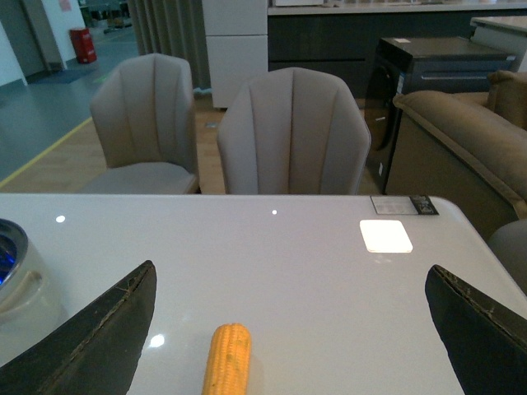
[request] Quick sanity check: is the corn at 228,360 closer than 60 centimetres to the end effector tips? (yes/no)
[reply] yes
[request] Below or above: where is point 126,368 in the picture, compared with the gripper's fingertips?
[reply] below
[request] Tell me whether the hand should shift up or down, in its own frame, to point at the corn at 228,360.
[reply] down
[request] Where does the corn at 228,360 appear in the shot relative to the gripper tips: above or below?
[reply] below
